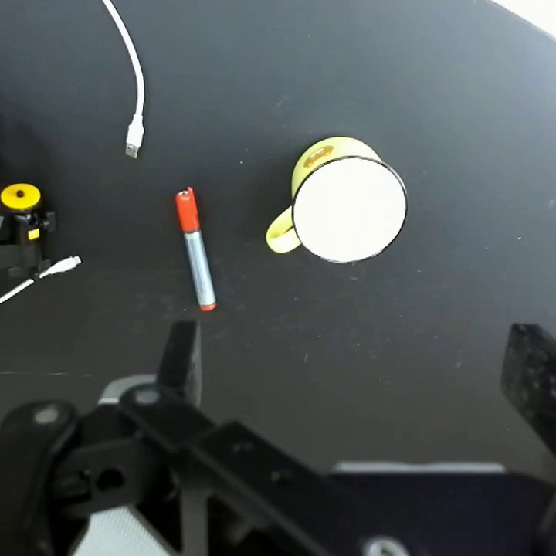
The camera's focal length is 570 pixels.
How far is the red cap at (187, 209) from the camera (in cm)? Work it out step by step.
True size ≈ 4.0 cm
Edge pixels: (183, 190), (192, 231)
Size in pixels = √((192 − 183)² + (231 − 190)²) = 42 px
Depth = focal length × true size ÷ size in pixels = 570 × 4.0 ÷ 42 = 54.3 cm
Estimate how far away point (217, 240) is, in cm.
57.9
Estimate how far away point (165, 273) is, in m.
0.598
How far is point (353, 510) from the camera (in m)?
0.076
